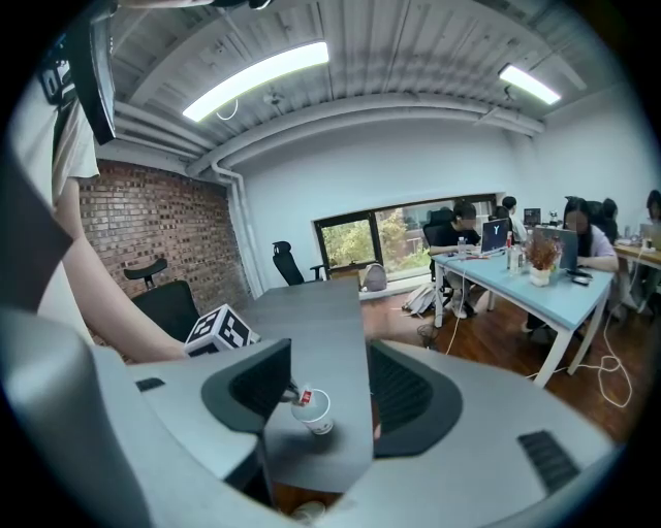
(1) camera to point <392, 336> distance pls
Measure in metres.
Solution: ~1.44 metres
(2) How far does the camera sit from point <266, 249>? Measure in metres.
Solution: ~2.39 metres
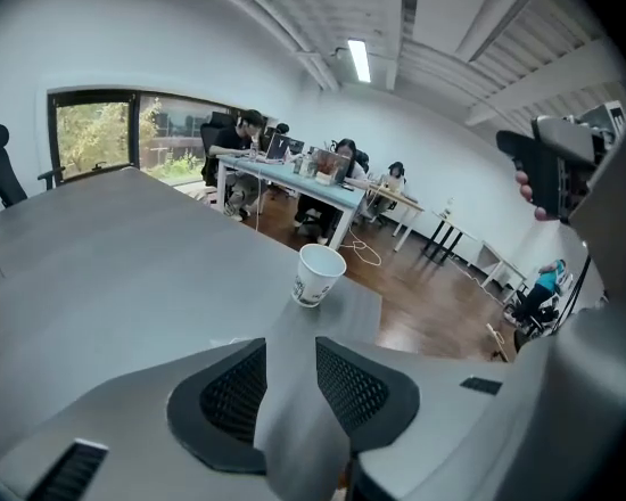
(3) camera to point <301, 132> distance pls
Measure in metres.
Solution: ~3.62 metres
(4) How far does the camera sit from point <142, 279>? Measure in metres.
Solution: ~0.20 metres
